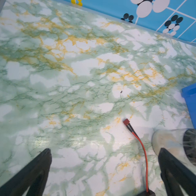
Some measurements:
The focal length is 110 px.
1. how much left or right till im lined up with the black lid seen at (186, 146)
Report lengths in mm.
154 millimeters right
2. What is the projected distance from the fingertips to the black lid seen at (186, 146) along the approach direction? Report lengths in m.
Roughly 0.074 meters
